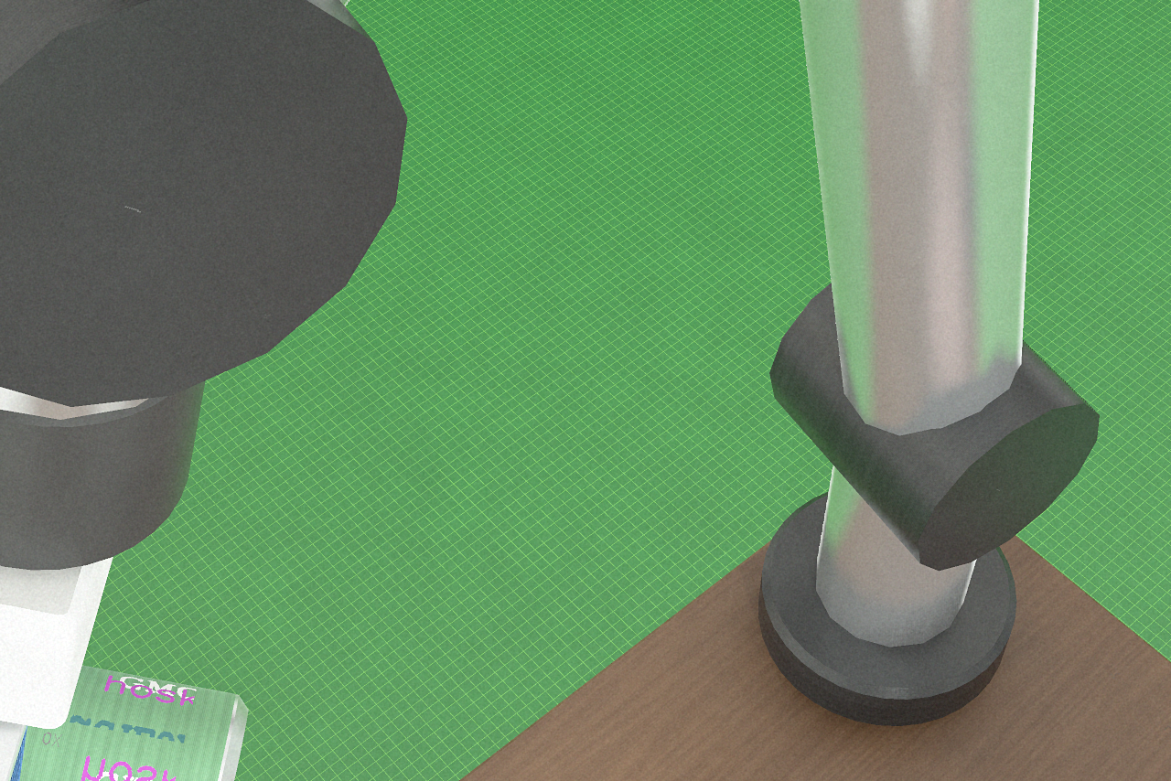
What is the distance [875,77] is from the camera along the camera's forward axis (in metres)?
0.52

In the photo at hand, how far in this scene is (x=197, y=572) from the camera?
1788 millimetres

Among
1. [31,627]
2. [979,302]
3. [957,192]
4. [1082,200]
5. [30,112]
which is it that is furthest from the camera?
[1082,200]

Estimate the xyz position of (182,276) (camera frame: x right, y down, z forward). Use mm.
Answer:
(-76, -22, 327)

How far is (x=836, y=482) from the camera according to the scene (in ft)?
2.53

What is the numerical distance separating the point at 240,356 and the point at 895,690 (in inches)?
20.91

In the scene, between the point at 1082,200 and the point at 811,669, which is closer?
the point at 811,669

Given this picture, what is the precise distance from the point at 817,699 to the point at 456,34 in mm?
1623

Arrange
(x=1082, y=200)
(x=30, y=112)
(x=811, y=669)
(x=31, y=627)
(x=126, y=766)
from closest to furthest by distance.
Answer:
1. (x=30, y=112)
2. (x=31, y=627)
3. (x=126, y=766)
4. (x=811, y=669)
5. (x=1082, y=200)

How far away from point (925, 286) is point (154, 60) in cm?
36.7

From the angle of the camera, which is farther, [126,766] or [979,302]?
[979,302]

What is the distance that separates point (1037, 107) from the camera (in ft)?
7.24

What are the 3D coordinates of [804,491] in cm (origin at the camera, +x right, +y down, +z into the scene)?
(23.3, 10.8, 184.1)

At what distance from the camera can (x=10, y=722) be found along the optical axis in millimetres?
444

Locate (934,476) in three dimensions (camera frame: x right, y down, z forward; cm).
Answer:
(13.8, 3.4, 68.2)

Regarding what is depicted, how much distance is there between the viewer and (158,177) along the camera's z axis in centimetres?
30.7

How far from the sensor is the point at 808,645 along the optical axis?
0.83 metres

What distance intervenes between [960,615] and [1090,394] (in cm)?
114.9

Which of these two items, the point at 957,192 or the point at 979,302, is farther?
the point at 979,302

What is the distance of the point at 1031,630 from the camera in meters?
0.87

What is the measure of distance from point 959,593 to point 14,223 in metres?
0.59

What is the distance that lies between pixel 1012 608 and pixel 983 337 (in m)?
0.25

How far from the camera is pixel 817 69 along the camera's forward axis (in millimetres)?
540
